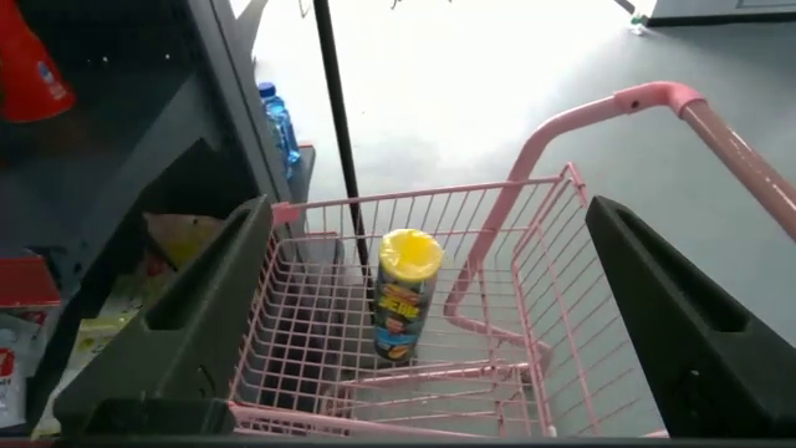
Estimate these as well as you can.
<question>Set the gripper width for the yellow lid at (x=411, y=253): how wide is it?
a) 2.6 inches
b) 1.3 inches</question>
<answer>a)</answer>
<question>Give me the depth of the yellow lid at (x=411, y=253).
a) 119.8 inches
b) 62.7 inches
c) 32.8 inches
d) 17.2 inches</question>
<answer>d)</answer>
